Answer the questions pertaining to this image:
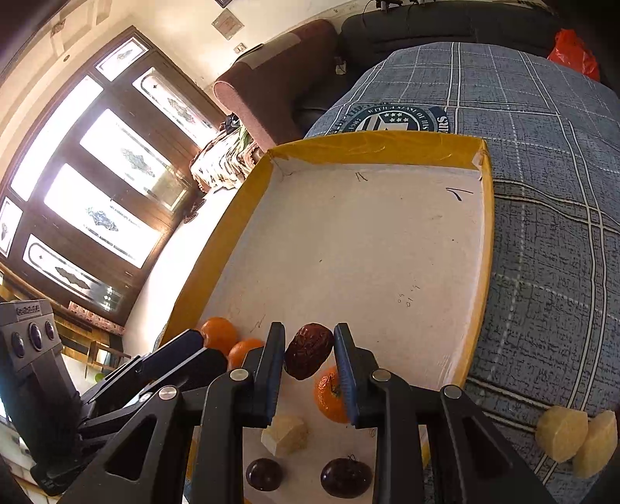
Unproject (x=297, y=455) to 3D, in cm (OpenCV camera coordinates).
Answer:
(-0.6, 13.0, 12.7)

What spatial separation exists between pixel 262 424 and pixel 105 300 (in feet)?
11.160

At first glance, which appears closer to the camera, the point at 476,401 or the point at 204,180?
the point at 476,401

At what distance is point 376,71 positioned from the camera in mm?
323

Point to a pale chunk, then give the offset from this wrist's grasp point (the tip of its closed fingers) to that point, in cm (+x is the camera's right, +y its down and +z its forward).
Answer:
(285, 433), offset (-1.4, 6.4, -1.1)

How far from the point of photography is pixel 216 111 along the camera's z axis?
8.288ft

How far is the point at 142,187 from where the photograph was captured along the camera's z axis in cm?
224.0

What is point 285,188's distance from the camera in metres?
0.258

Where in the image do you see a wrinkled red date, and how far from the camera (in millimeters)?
[309,351], 110 millimeters

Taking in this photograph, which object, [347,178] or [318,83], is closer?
[347,178]

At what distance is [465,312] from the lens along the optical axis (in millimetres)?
122

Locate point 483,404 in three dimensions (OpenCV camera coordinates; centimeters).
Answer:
(10.2, 7.9, 9.2)

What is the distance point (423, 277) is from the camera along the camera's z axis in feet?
0.481

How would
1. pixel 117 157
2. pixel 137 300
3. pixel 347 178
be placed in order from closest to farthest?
pixel 347 178 → pixel 117 157 → pixel 137 300

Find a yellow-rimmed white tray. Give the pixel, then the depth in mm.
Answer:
(217, 252), 234 mm

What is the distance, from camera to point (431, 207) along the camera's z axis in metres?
0.165

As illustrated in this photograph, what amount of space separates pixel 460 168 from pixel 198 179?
2691 millimetres

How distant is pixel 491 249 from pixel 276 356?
117 millimetres

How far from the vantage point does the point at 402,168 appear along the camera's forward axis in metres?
0.191

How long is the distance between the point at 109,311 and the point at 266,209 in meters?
3.344
